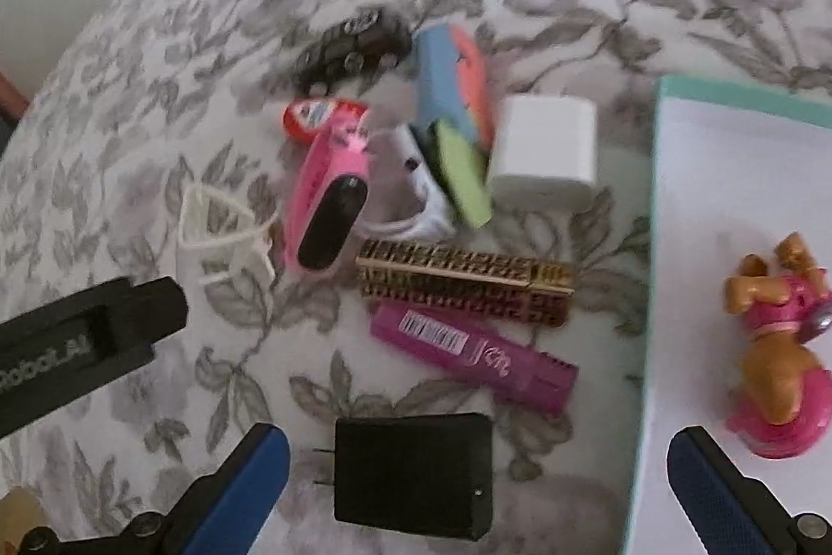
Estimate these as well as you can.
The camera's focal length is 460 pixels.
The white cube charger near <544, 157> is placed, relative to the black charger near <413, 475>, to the right in this shot.
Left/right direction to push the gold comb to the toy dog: right.
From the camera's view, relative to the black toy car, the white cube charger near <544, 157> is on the right.
